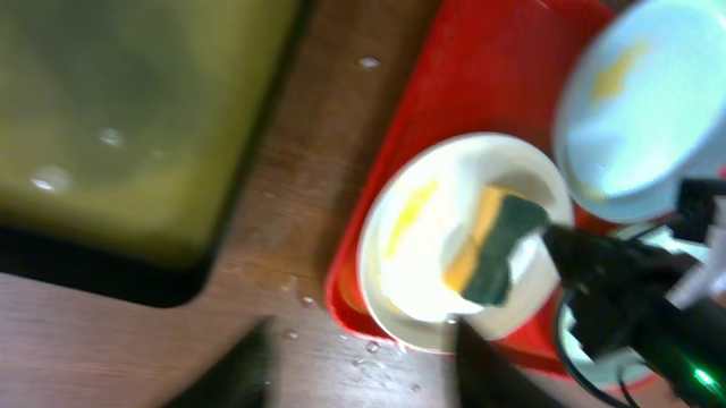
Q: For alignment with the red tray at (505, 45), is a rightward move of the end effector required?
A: Yep
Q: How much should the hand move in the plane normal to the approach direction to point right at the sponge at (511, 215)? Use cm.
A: Right by 11.1 centimeters, then down by 5.8 centimeters
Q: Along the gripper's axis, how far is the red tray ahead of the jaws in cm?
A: 22.4 centimeters
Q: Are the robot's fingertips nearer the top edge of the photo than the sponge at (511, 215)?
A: Nope
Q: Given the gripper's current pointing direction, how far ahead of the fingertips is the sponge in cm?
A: 17.6 centimeters
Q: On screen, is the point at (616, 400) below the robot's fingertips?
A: Yep
